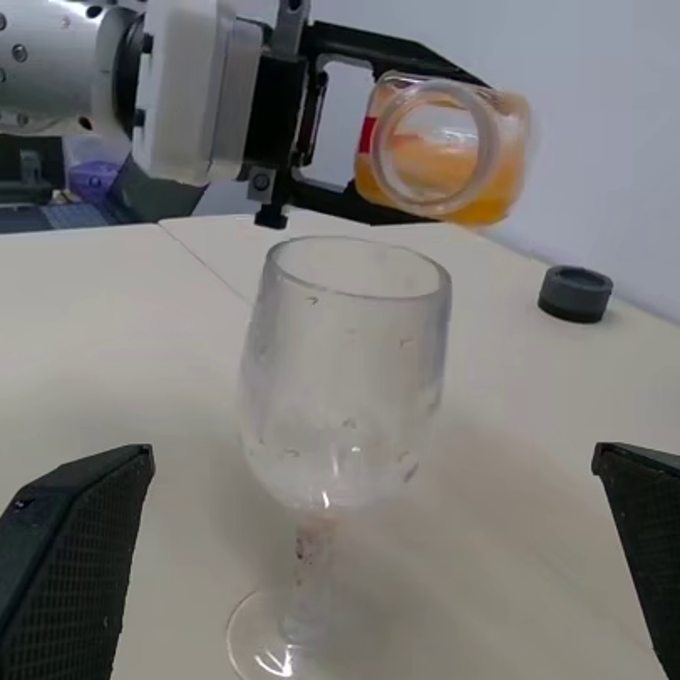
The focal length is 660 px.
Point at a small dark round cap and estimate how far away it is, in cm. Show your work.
Location: (576, 293)
Endpoints: (543, 284), (607, 305)
Apparent size = √((607 − 543)² + (305 − 284)²) = 67 px
Physical size ≈ 5.9 cm
Depth = focal length × physical size / apparent size = 660 × 5.9 / 67 = 58.1 cm
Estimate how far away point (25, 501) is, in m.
0.076
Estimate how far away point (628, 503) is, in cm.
9.5
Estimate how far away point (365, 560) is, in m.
0.321
